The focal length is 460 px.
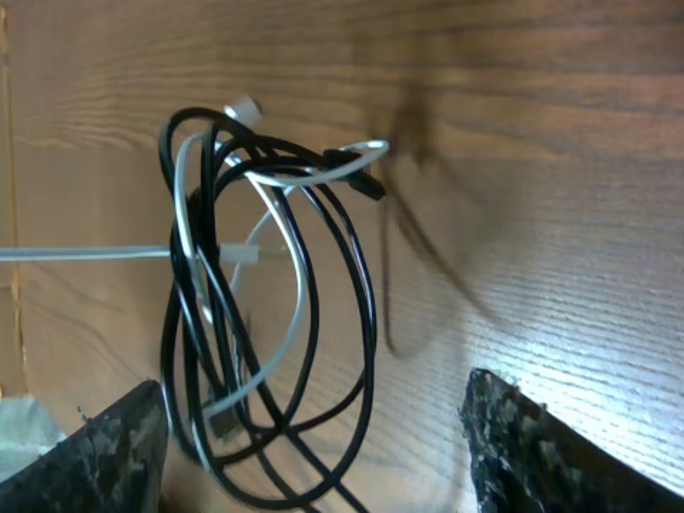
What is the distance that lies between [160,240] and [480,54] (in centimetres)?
33.7

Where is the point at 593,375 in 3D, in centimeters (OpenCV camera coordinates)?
(10.9, 5.2, 20.9)

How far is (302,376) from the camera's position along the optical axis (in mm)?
309

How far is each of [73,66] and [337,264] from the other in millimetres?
479

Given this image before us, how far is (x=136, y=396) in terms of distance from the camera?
0.082 metres

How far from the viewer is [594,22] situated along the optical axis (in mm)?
195

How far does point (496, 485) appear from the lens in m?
0.087

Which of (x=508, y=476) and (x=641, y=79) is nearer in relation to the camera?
(x=508, y=476)

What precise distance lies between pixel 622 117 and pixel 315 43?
0.179 m

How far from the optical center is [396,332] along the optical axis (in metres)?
0.273

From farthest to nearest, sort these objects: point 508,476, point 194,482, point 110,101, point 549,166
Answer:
1. point 110,101
2. point 194,482
3. point 549,166
4. point 508,476

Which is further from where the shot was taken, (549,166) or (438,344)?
(438,344)

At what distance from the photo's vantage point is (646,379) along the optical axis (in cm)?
19.7

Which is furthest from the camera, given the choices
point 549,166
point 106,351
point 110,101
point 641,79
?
point 106,351

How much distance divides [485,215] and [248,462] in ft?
0.938

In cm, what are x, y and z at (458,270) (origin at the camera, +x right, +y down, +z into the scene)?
(5.9, 0.7, 24.5)

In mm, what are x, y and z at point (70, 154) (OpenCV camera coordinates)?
(-356, -134, 576)

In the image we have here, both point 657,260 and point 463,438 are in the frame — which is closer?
point 657,260

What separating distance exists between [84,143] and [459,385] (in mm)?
520

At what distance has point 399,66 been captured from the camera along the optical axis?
25.4 centimetres

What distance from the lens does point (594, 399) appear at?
0.210m

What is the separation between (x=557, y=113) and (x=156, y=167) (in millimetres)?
357

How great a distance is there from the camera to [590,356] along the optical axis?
0.209 metres
